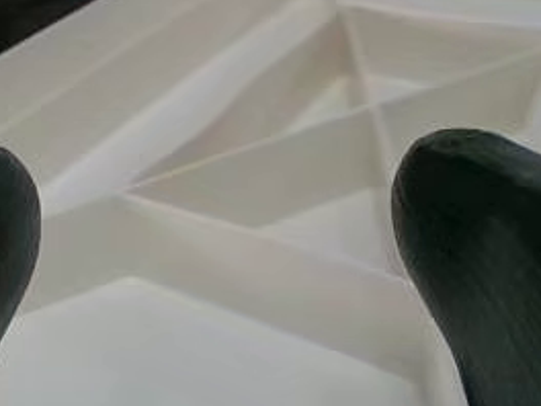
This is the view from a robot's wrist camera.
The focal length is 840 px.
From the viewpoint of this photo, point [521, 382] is 0.08 m away.
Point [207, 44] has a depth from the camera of 0.41 m.
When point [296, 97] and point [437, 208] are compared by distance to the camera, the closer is point [437, 208].
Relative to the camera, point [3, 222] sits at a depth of 0.09 m.
